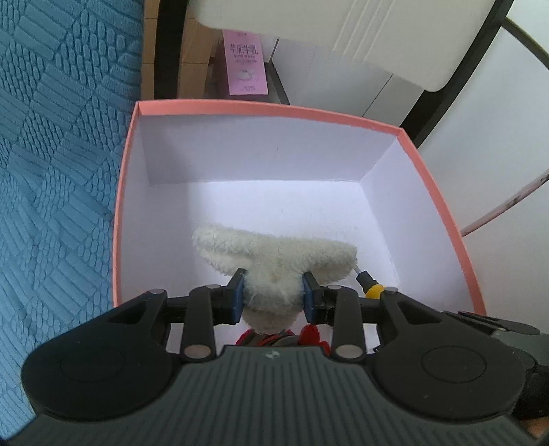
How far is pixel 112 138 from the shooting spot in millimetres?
206

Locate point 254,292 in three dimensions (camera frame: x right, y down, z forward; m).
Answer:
(-0.010, 0.038, 0.128)

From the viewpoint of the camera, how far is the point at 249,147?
0.819 feet

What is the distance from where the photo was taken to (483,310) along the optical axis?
0.586 ft

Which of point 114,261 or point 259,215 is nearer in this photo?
point 114,261

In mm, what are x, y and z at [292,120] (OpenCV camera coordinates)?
(18, -93, 231)

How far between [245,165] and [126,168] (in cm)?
14.5

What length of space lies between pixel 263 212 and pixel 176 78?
0.173m

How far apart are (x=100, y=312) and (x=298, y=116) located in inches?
10.59

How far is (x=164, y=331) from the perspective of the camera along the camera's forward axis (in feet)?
0.264

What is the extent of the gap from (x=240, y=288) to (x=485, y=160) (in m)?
0.360

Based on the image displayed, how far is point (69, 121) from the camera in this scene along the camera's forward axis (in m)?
0.174

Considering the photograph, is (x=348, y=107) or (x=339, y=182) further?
(x=348, y=107)

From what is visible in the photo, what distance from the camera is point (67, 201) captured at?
22.6cm

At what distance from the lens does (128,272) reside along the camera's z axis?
0.141m

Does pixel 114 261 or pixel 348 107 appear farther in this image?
pixel 348 107

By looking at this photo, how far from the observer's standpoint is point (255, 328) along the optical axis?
0.137 metres

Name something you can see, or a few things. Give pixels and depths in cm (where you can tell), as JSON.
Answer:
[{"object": "pink-rimmed box", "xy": [136, 144], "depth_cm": 17.3}, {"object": "blue textured cloth", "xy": [51, 171]}, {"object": "white fluffy plush toy", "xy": [274, 254], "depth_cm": 14.1}, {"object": "pink carton", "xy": [245, 65], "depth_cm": 81.7}]
